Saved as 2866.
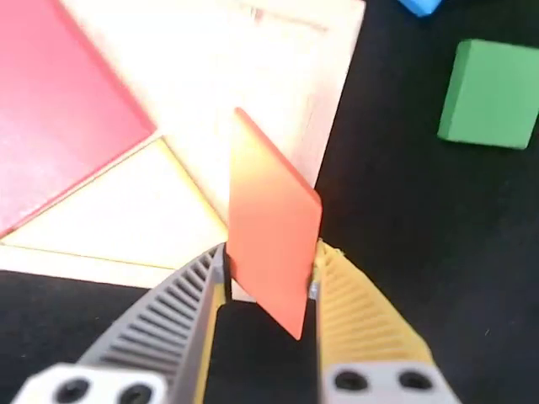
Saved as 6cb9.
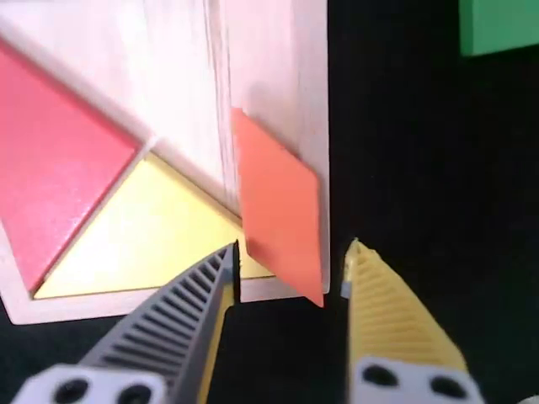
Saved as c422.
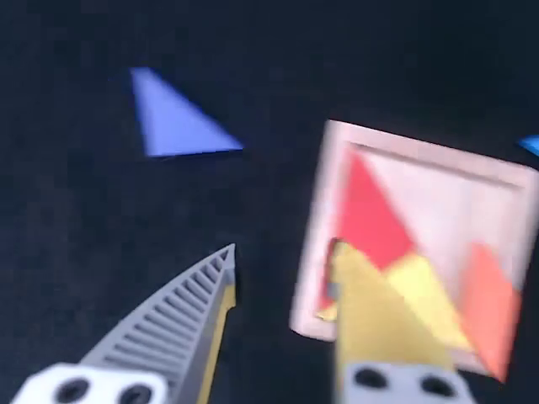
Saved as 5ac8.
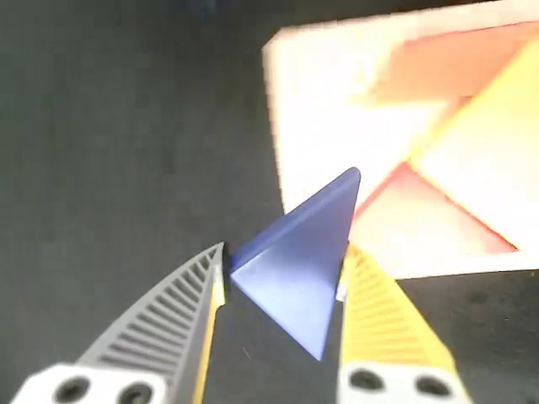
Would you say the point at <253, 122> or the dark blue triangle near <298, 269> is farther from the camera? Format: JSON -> {"value": "point at <253, 122>"}
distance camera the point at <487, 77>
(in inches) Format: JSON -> {"value_in": 6.4}
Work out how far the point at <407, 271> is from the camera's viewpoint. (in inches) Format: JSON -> {"value_in": 7.8}
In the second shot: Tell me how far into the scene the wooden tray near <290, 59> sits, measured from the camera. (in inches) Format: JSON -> {"value_in": 4.9}
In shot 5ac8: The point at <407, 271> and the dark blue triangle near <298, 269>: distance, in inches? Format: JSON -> {"value_in": 4.2}
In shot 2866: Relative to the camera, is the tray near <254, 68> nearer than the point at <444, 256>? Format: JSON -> {"value": true}
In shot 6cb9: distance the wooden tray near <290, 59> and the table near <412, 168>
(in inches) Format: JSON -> {"value_in": 2.3}
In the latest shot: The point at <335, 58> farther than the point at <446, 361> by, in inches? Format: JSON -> {"value_in": 3.6}
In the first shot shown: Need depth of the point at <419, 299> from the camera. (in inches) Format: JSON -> {"value_in": 7.1}
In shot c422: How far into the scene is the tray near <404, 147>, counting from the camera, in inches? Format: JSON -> {"value_in": 8.5}
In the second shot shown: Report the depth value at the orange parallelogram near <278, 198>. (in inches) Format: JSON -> {"value_in": 5.0}
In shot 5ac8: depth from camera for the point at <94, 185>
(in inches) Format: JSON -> {"value_in": 8.6}
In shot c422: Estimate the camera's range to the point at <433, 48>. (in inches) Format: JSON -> {"value_in": 8.4}
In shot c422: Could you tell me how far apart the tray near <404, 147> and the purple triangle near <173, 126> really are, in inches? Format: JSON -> {"value_in": 5.1}
